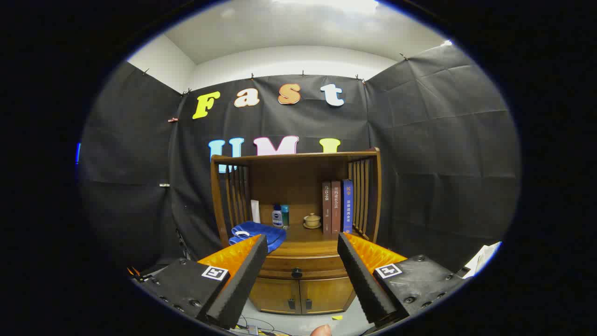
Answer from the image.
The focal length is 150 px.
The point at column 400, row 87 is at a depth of 0.814m.
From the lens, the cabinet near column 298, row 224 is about 0.784m away.
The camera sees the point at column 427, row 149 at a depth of 0.701m.
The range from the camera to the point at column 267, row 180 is 0.802m.
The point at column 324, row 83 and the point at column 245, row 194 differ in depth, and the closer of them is the point at column 245, row 194.
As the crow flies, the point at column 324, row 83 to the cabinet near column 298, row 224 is 1.323m.
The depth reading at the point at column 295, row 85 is 1.142m.
